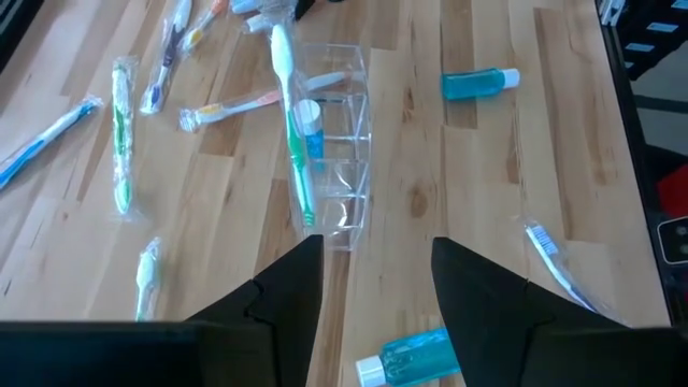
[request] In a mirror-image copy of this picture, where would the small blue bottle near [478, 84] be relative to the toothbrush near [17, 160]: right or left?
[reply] left
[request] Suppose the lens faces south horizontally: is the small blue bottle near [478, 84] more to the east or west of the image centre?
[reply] west
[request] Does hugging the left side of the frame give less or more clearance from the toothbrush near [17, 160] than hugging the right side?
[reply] less
